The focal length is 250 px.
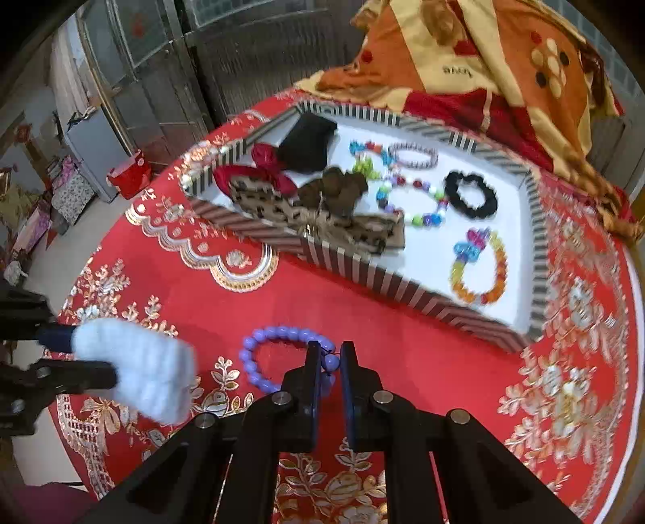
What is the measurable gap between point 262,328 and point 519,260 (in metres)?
0.236

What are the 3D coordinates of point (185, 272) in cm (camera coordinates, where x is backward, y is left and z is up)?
(-20.6, 13.1, 1.3)

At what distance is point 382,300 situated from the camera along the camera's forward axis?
0.179 metres

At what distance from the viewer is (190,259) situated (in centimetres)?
21.3

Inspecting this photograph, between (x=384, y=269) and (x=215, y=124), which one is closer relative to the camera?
(x=384, y=269)

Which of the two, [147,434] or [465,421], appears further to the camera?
[147,434]

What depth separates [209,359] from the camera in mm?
167

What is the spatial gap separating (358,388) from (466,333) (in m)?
0.118

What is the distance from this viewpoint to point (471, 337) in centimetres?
15.9

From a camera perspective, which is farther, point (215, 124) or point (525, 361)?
point (215, 124)

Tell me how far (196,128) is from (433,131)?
124.2 cm

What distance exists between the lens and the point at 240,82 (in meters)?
0.711

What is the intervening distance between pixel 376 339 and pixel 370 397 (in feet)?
0.293

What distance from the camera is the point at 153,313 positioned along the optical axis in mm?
189

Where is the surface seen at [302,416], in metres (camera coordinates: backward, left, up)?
(-0.073, 0.007, -0.043)

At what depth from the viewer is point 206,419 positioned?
65 mm

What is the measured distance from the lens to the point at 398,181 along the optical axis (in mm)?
230
